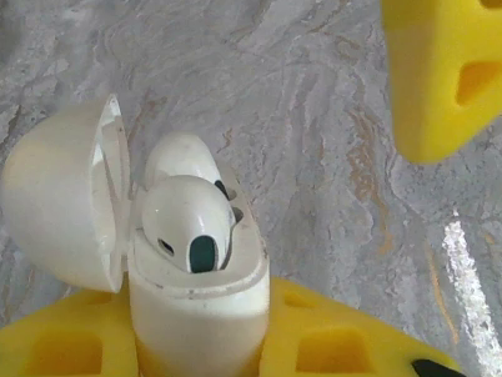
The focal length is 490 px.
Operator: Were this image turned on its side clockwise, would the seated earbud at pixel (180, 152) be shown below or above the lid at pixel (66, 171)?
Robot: below
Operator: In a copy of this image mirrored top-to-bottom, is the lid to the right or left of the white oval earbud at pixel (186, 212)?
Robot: left
